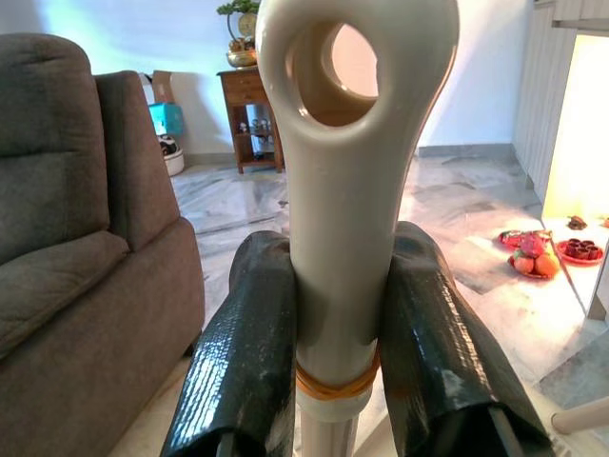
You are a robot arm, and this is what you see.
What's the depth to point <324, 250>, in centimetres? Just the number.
7.4
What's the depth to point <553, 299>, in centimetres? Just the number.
124.7
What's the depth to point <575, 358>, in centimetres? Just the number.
103.5
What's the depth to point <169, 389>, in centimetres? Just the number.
111.1
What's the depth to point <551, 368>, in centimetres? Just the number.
101.4
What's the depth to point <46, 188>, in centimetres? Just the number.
79.3
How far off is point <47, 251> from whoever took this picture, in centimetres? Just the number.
79.1
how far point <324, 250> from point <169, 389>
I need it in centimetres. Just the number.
120.4
